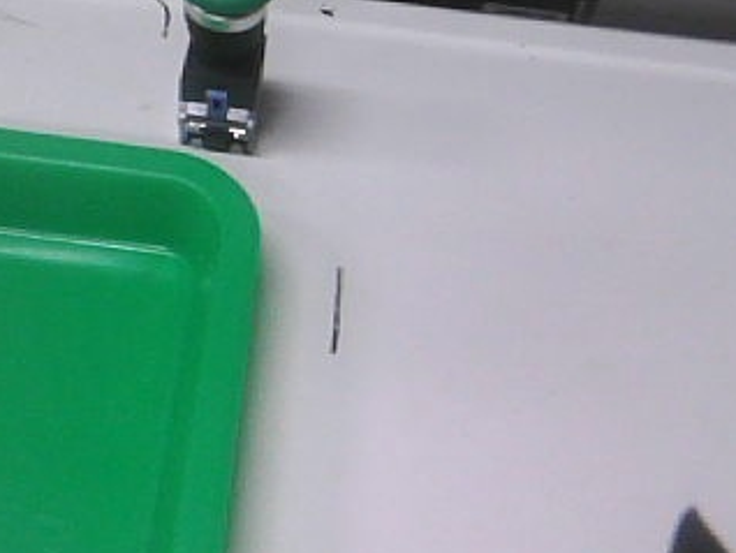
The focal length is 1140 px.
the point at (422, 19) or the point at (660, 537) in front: point at (660, 537)
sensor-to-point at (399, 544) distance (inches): 14
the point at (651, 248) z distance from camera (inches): 18
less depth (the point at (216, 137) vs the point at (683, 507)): point at (683, 507)
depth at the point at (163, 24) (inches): 19
